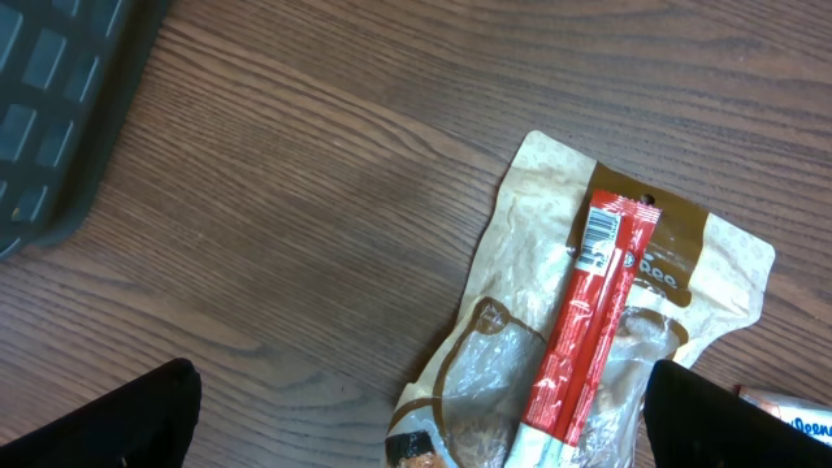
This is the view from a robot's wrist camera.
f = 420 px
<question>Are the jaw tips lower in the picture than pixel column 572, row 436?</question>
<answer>no</answer>
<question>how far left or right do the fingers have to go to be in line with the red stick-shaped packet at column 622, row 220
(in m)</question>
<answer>0.103 meters right</answer>
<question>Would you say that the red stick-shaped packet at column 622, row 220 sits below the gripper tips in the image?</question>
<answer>no</answer>
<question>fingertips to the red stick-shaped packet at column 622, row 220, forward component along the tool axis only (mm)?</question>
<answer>around 123 millimeters</answer>
